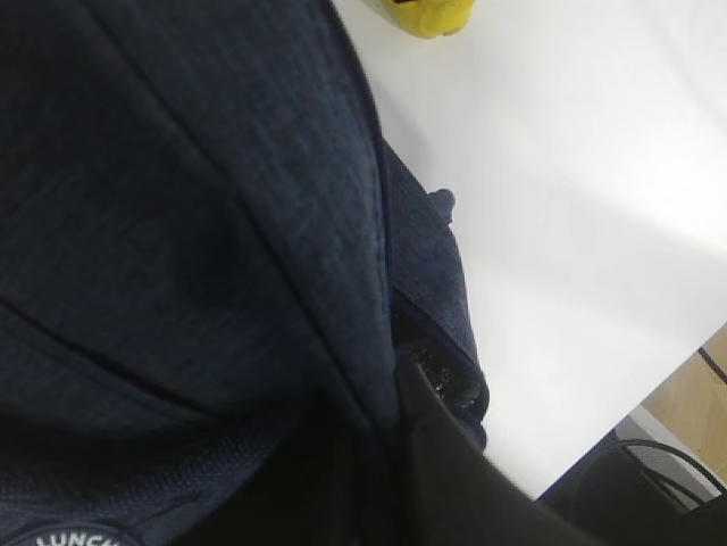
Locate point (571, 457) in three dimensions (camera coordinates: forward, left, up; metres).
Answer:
(0.348, -0.129, -0.125)

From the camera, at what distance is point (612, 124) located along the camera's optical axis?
0.318 metres

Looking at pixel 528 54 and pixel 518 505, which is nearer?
pixel 518 505

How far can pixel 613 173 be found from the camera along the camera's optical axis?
12.74 inches

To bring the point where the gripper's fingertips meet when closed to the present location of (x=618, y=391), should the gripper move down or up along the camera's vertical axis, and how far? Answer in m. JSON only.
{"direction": "down", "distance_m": 0.053}

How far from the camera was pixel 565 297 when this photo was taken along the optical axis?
0.328m

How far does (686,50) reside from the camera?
12.76 inches

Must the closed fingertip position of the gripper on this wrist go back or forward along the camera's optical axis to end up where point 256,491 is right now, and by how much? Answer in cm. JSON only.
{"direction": "back", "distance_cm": 4.8}

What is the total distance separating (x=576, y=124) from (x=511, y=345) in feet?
0.424

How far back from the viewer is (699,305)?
356mm

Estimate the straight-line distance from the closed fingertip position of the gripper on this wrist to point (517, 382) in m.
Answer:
0.230

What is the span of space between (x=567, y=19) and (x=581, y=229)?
0.374ft

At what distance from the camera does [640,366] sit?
0.351 meters

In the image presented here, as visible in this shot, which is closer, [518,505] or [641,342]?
[518,505]

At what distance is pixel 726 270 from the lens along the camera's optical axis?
0.358 meters

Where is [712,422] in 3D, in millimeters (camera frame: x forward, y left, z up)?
(1548, -958, -461)

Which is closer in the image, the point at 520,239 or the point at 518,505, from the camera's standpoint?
the point at 518,505

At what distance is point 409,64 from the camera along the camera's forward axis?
28.2 cm

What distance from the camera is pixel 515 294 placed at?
319 millimetres

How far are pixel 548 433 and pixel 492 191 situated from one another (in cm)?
15.3

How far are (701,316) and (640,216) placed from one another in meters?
0.084

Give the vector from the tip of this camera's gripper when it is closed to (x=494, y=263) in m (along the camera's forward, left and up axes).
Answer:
(0.192, -0.071, 0.027)

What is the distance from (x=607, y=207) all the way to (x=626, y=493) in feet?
1.170

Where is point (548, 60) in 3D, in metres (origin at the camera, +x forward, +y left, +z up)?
(0.302, -0.099, 0.104)

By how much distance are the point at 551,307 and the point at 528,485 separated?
0.364 feet
